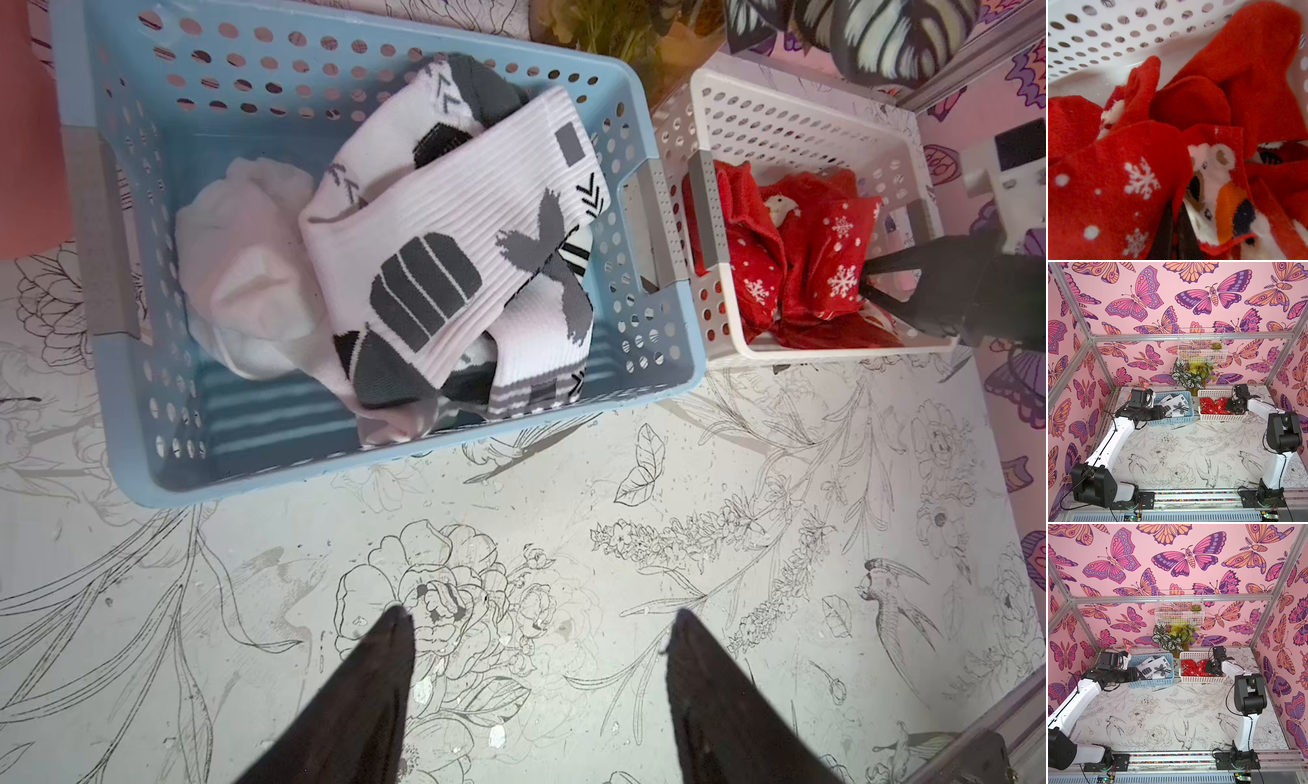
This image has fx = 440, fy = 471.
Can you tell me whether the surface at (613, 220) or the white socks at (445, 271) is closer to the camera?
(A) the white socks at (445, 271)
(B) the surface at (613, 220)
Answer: A
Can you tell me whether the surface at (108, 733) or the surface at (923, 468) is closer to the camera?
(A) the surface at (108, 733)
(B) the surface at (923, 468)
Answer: A
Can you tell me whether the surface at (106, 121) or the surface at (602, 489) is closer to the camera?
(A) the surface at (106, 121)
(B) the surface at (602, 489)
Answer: A
